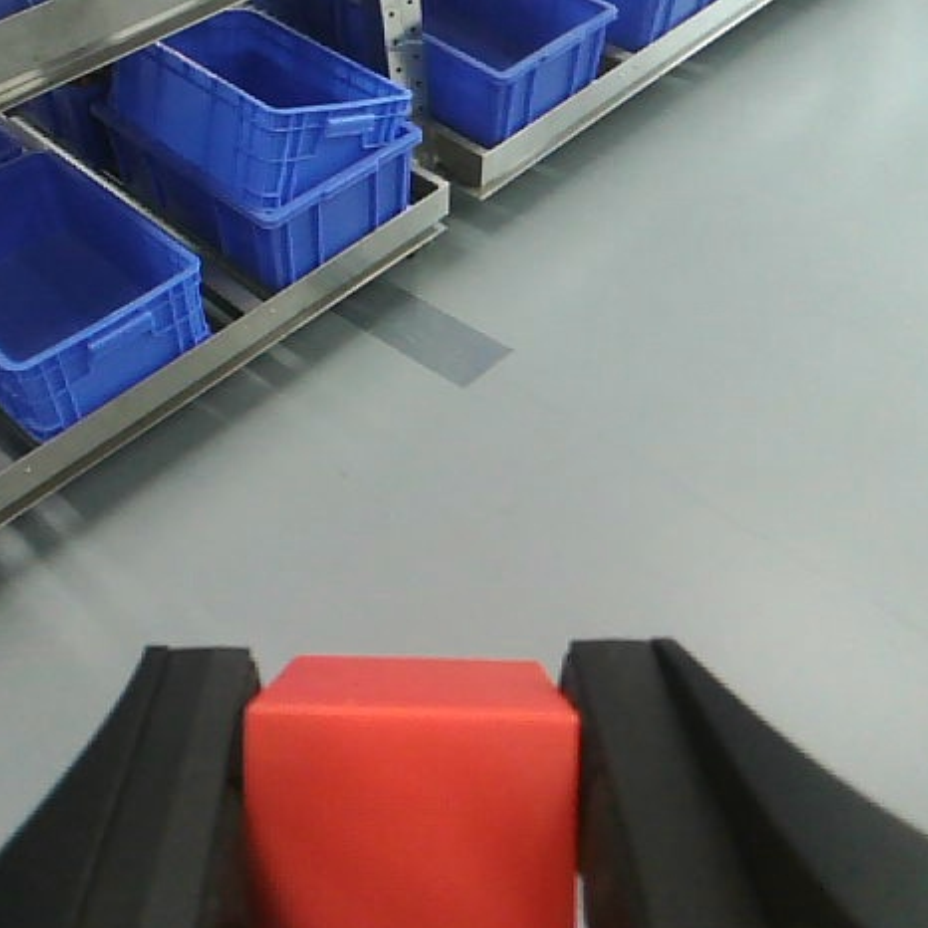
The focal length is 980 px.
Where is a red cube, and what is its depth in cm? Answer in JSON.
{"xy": [413, 783], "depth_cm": 10.0}
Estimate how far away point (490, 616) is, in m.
1.429
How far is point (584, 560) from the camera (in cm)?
140.6
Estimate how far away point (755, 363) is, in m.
1.676
